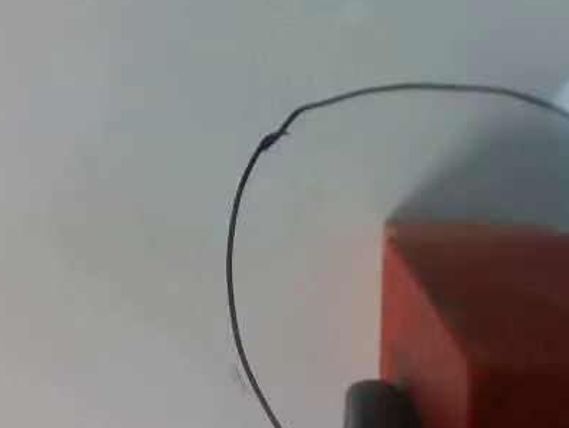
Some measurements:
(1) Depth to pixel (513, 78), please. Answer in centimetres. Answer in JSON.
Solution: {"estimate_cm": 29.4}
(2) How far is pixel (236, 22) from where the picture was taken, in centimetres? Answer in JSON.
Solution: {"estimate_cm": 30.1}
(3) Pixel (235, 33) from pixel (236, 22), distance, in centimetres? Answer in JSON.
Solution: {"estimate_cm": 0.4}
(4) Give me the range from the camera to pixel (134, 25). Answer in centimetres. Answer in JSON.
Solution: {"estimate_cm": 30.4}
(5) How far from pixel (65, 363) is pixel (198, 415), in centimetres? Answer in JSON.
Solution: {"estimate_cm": 4.9}
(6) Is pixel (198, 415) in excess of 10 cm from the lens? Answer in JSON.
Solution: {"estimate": true}
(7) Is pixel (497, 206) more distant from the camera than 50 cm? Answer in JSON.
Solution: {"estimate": false}
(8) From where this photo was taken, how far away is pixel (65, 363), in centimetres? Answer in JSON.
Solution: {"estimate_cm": 30.7}
